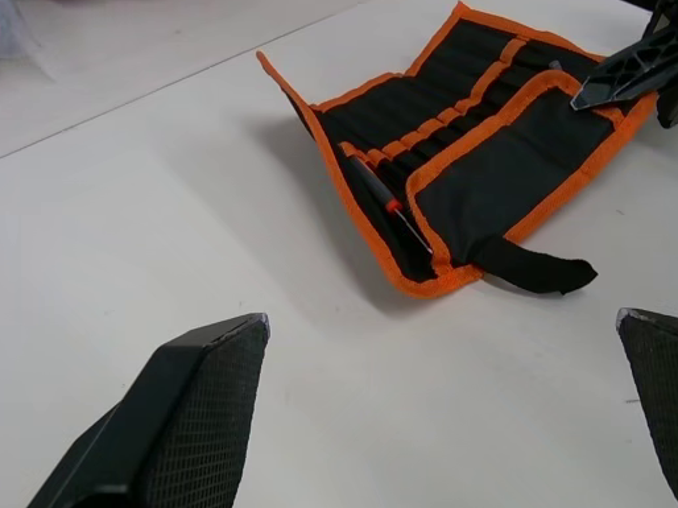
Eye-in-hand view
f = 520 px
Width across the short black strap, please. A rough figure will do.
I'd estimate 2 cm.

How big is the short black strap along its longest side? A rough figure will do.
6 cm or so.

